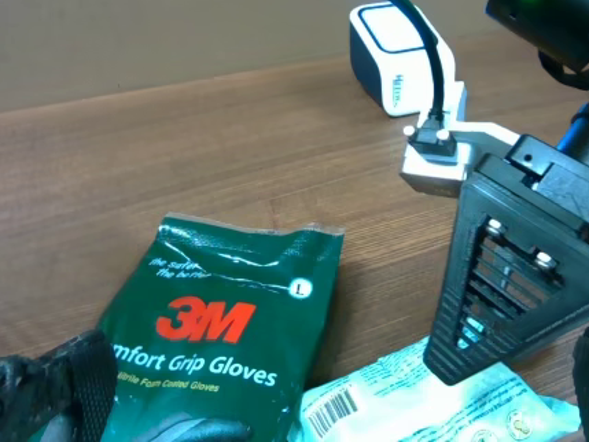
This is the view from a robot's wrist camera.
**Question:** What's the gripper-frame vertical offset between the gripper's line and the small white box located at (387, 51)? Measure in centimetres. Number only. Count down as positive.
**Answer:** -0.3

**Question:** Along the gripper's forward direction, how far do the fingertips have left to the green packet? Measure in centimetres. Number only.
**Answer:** 13.0

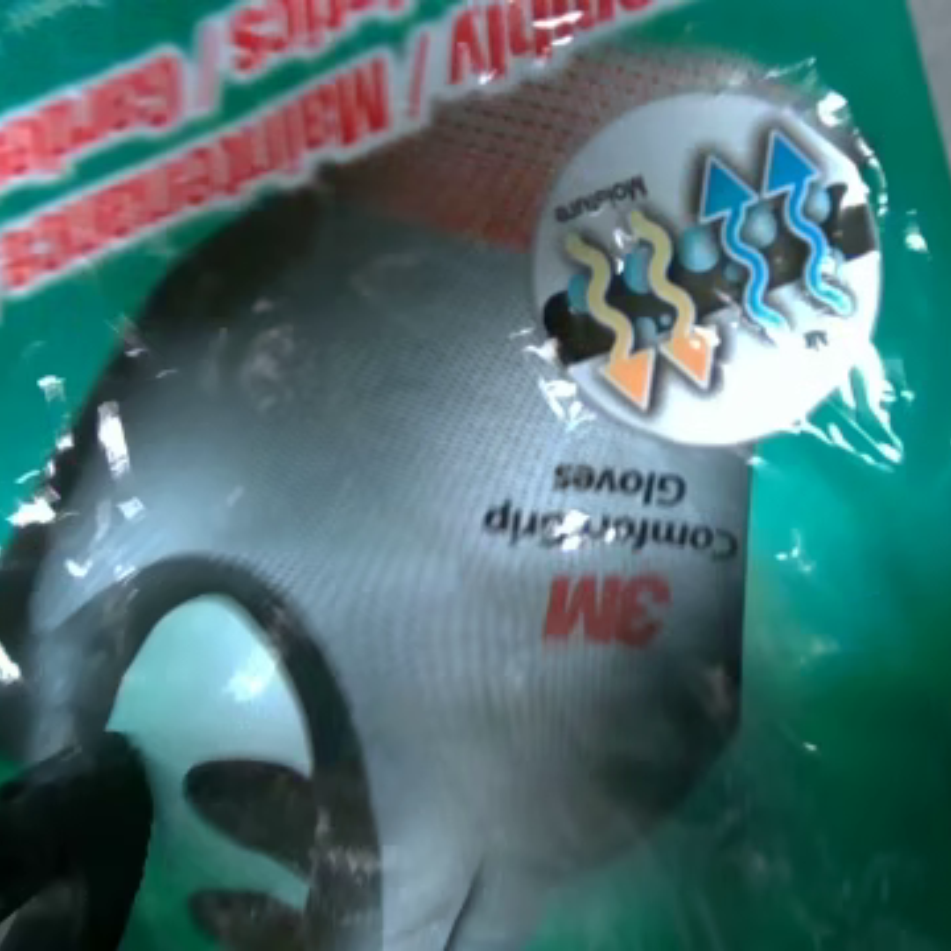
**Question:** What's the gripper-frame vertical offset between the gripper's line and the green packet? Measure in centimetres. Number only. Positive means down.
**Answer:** -3.6

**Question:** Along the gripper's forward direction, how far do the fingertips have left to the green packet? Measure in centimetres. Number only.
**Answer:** 1.4

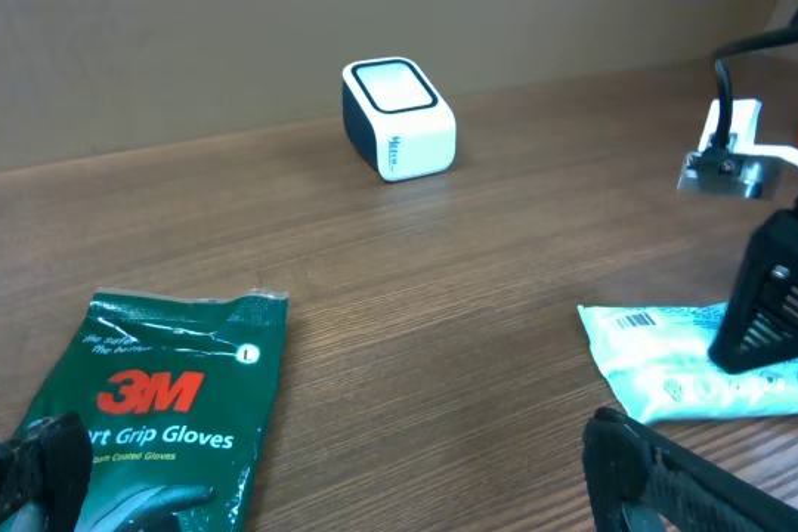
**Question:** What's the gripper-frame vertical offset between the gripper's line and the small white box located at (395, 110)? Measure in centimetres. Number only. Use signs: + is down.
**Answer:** -0.4

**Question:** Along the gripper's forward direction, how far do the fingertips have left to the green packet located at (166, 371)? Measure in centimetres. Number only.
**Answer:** 15.3

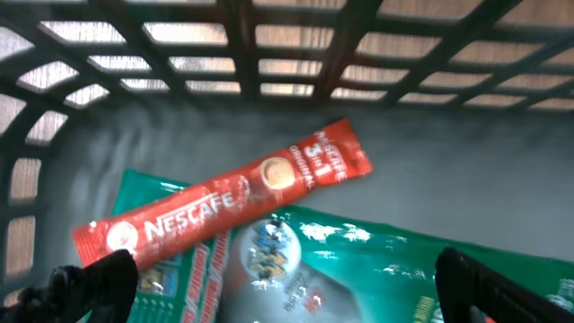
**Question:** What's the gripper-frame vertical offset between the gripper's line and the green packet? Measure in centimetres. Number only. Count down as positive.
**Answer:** +5.3

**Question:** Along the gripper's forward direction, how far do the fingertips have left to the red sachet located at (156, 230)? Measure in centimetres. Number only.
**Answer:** 4.7

